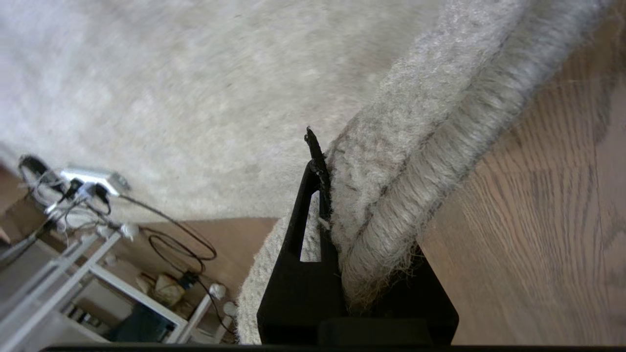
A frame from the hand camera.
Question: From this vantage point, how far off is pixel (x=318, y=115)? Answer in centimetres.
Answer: About 39.8 cm

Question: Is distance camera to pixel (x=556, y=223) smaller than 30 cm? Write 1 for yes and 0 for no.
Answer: 0

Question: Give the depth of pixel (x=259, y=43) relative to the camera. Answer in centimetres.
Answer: About 35.9 cm

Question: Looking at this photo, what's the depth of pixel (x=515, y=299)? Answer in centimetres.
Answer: About 52.4 cm

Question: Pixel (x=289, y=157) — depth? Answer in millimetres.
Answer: About 481 mm

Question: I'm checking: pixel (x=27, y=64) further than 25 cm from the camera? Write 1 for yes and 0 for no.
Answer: 1

